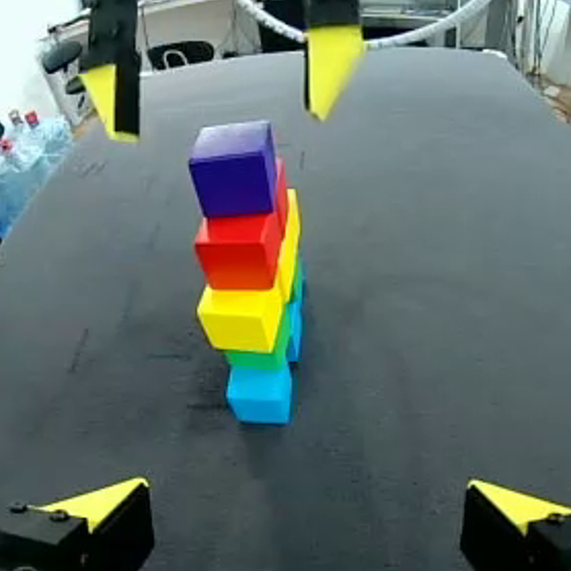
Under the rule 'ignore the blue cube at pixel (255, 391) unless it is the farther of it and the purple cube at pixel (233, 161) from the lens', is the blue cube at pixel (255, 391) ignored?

No

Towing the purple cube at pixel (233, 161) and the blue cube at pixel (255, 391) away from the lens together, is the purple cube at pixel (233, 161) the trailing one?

Yes

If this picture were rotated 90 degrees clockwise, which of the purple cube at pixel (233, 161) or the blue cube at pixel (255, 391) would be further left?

The blue cube

